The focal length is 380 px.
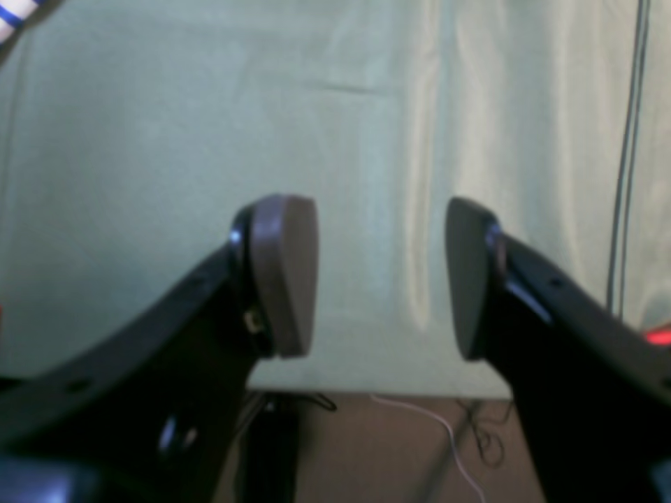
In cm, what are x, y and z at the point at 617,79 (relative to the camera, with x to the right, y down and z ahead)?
(17.7, -10.9, 22.1)

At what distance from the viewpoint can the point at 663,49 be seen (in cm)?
22.1

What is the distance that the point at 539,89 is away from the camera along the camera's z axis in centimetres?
22.3

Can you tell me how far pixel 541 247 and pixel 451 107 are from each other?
0.101 metres

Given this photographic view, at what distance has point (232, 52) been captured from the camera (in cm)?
23.2

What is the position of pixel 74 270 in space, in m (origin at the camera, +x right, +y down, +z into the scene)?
(-0.140, 0.010, 0.225)

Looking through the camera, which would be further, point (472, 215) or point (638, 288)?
point (638, 288)

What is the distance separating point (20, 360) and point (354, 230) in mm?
191

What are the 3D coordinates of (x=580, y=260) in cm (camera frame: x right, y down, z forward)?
(14.7, 0.5, 21.5)

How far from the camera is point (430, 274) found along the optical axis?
219 millimetres

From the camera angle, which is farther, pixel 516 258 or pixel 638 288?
pixel 638 288

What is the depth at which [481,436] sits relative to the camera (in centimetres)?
91.7

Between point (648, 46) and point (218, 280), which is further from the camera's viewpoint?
point (648, 46)

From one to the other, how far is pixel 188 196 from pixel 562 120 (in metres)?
0.227

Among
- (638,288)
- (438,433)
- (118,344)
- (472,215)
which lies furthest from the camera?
(438,433)

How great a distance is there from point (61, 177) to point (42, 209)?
2.0 cm

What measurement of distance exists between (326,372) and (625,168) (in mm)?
220

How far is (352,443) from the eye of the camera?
922 mm

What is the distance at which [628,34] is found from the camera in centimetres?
22.3

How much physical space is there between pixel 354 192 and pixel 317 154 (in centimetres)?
3.0

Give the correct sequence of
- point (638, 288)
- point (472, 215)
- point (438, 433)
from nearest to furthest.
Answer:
point (472, 215) → point (638, 288) → point (438, 433)

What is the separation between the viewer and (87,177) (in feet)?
0.750

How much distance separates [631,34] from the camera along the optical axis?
22.3 cm
